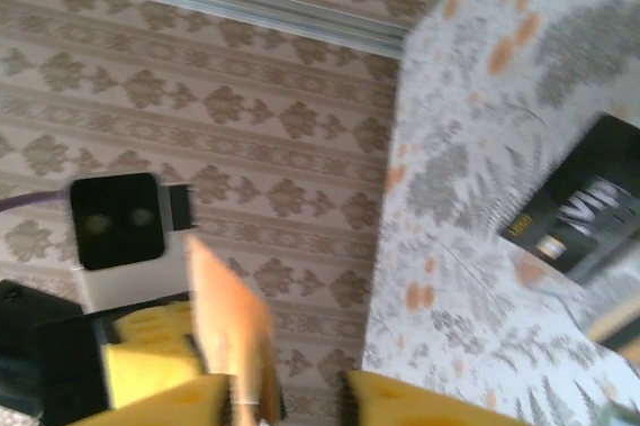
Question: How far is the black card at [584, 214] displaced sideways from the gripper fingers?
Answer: 15.5 centimetres to the right

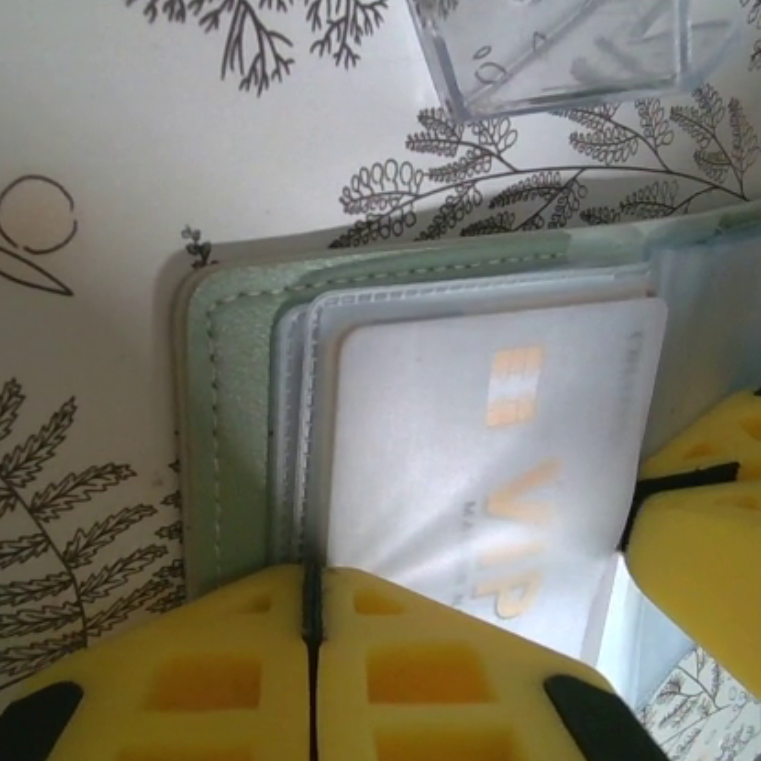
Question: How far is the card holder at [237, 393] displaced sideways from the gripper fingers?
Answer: 0.9 centimetres to the left

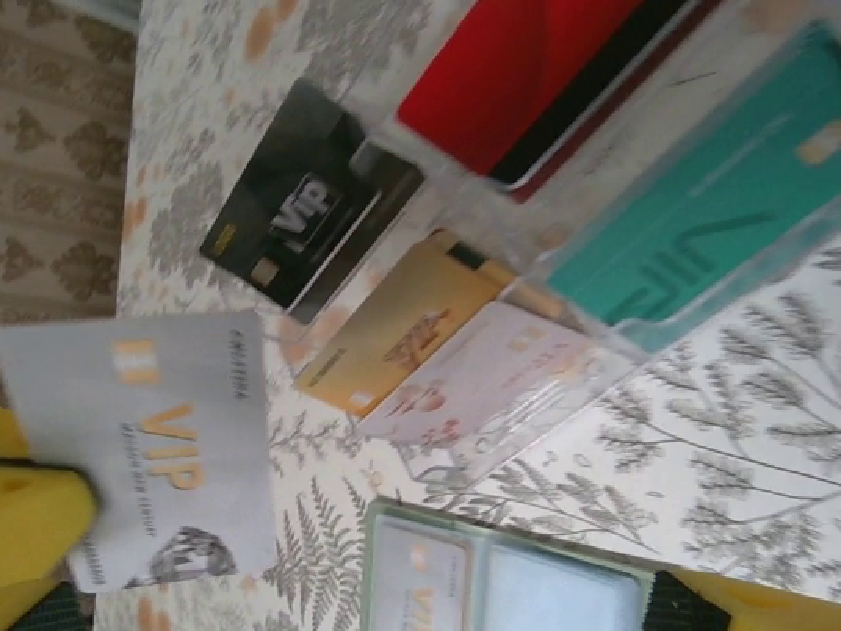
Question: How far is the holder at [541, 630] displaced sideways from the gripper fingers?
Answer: 7.0 centimetres to the right

